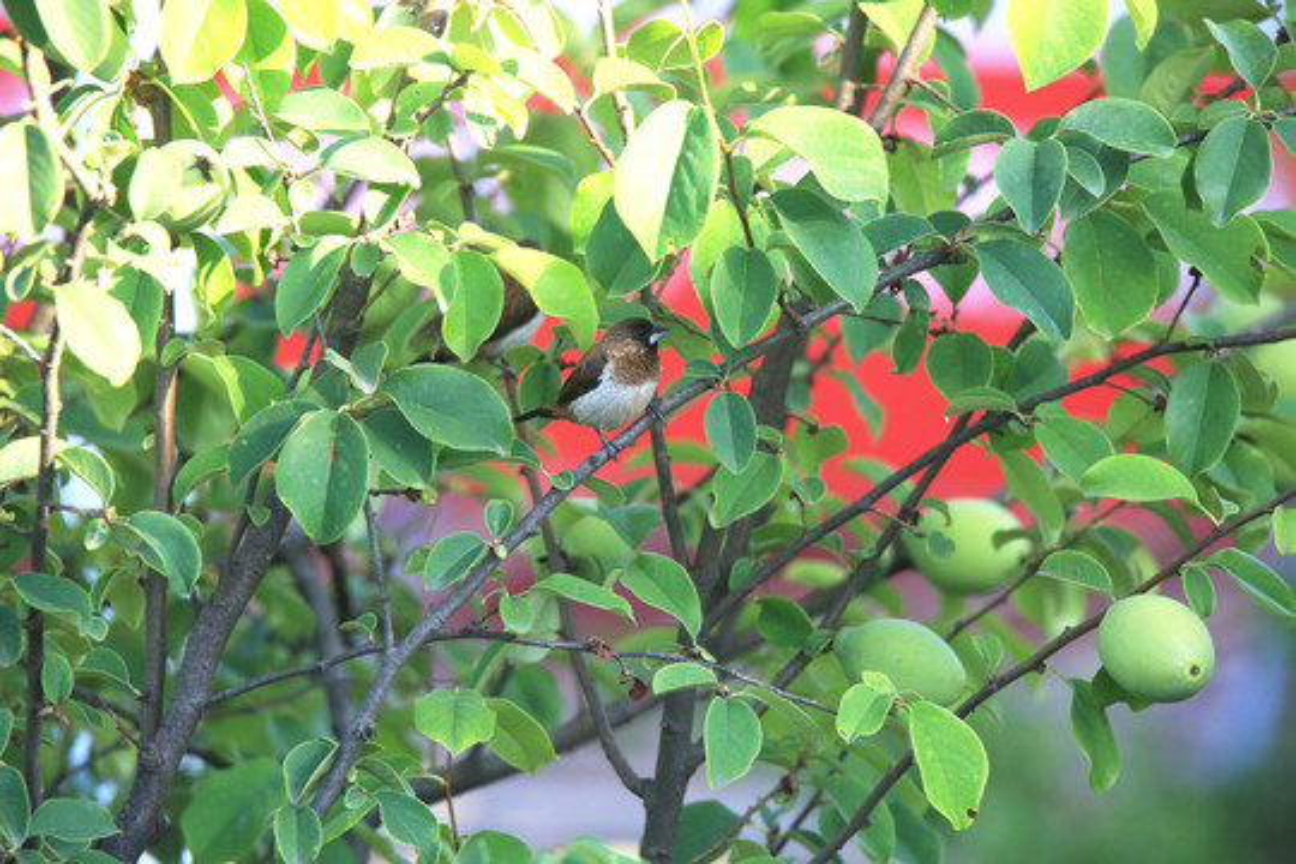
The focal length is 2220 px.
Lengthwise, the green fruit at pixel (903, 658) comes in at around eight centimetres.
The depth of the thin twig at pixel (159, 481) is one hundred twenty-nine centimetres.
